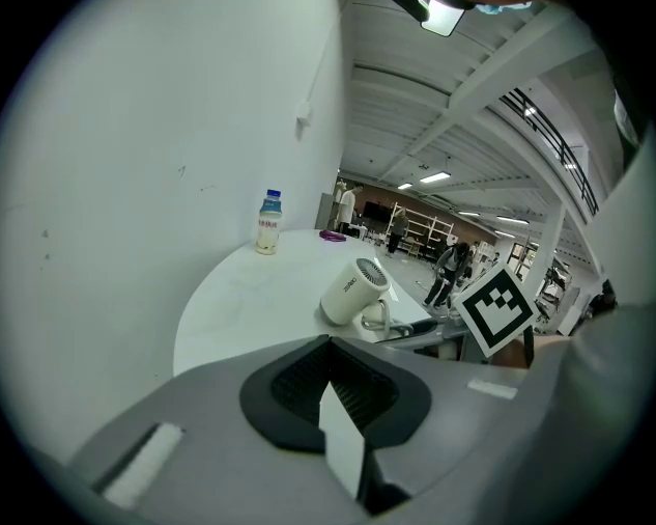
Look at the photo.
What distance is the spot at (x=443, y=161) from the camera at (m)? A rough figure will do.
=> 2.57
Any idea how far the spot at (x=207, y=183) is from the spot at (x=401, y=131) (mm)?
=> 3262
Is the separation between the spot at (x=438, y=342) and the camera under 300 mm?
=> yes
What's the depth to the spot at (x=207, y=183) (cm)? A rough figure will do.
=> 28
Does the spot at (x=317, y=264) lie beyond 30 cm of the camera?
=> yes
